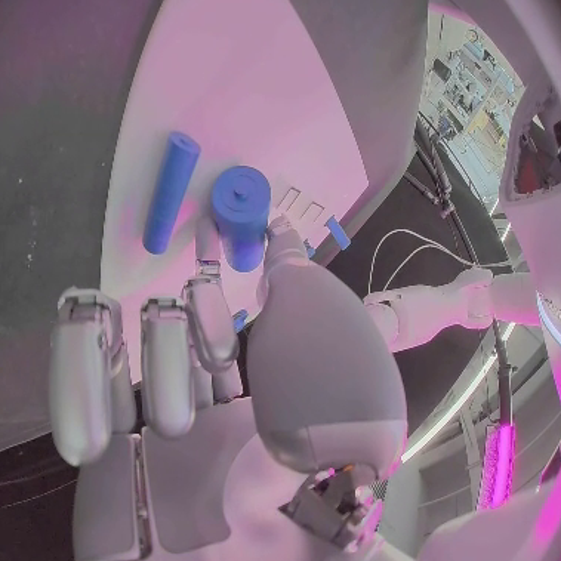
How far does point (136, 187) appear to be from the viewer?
70 mm

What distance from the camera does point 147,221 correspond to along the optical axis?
0.078 m

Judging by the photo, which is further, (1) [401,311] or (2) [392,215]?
(2) [392,215]

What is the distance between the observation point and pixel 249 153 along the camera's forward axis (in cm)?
10.7

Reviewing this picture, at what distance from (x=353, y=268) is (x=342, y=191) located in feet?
1.777

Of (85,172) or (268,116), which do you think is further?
(268,116)

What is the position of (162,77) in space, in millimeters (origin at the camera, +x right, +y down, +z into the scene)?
(-39, -59, 48)

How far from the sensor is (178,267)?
13.4 cm

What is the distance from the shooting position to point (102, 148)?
0.051 m

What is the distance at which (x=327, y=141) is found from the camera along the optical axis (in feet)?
0.517

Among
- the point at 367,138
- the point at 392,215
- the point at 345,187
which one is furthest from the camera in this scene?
the point at 392,215

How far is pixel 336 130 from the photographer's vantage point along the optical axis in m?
0.155

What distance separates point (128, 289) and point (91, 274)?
0.093 feet

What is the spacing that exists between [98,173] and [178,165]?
0.122 ft

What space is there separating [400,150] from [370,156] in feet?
0.609

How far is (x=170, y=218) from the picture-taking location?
0.259ft

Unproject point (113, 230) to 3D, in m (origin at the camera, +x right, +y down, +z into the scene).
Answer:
(-0.081, -0.021, 0.073)

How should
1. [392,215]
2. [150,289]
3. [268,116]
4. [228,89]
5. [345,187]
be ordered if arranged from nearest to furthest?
[228,89]
[268,116]
[150,289]
[345,187]
[392,215]

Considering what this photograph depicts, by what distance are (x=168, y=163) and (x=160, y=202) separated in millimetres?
15

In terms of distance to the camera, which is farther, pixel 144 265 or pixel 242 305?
pixel 242 305

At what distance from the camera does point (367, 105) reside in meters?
0.162

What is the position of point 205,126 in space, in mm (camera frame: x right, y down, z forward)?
(-32, -57, 76)

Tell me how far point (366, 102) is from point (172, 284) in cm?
22.2
